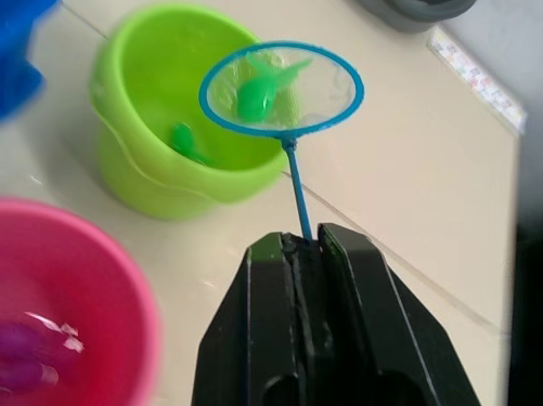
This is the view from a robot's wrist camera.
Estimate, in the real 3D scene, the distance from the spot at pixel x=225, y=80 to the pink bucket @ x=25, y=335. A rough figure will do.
15 centimeters
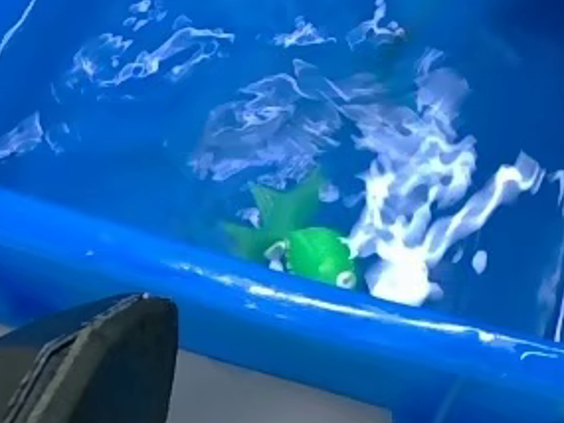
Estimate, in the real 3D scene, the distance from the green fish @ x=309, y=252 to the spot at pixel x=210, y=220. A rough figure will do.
3 centimeters
